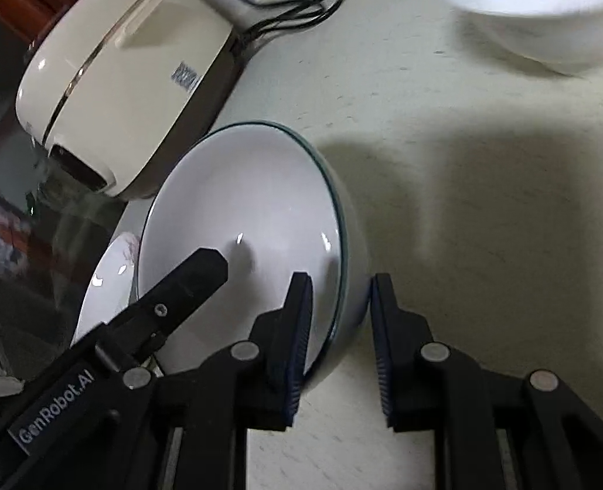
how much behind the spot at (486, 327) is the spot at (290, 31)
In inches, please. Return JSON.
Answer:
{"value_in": 9.0}
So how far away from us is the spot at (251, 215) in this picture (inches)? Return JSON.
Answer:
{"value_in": 6.8}
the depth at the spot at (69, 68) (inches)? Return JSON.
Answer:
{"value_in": 9.7}
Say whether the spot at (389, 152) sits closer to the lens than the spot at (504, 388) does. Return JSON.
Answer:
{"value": false}
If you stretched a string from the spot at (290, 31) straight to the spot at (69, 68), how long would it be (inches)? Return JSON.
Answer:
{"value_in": 9.1}
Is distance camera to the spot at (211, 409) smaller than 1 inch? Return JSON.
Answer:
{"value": false}
